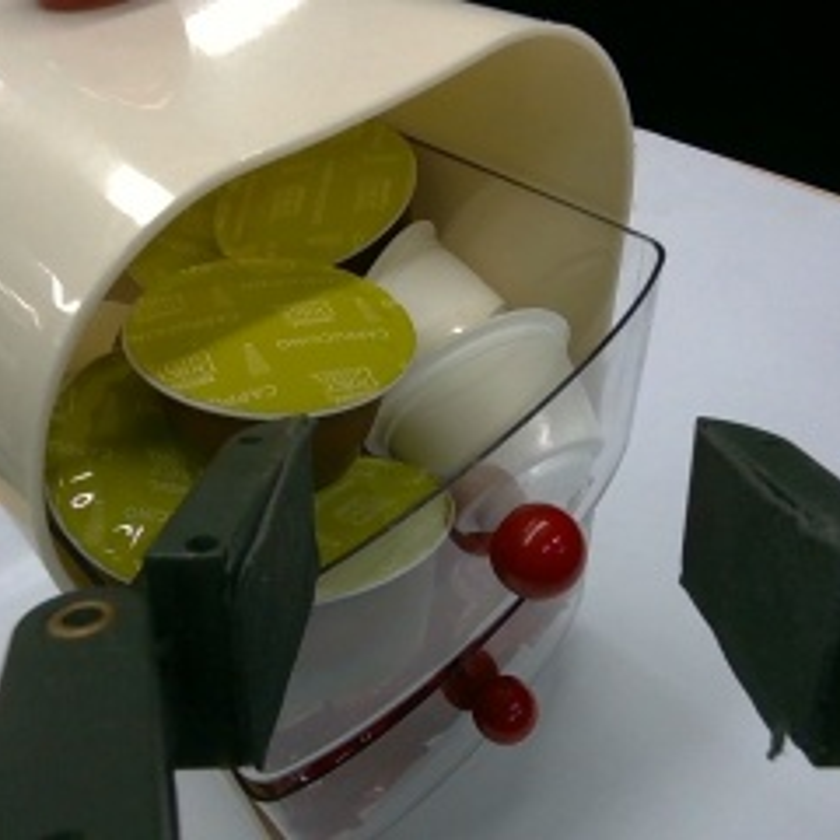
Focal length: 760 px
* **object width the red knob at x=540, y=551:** 0.016m
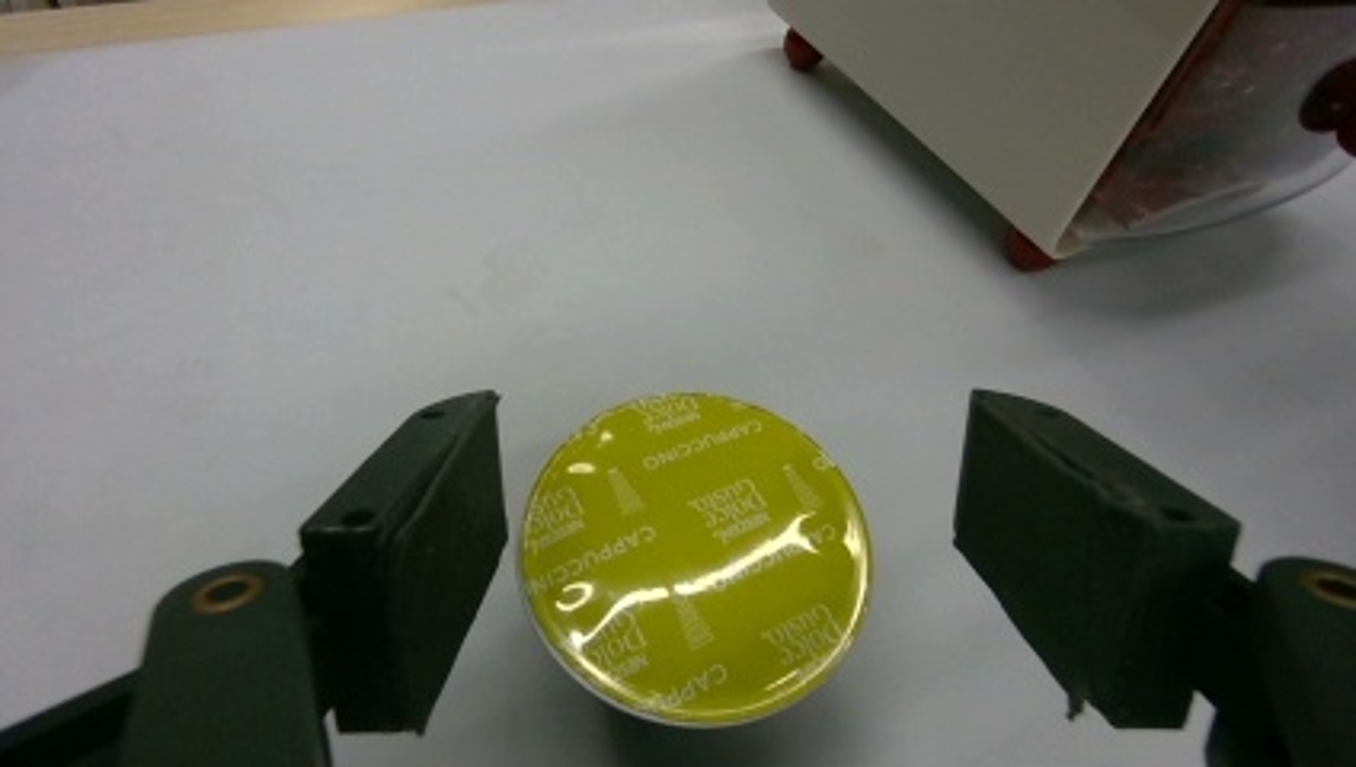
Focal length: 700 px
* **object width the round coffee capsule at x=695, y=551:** 0.052m
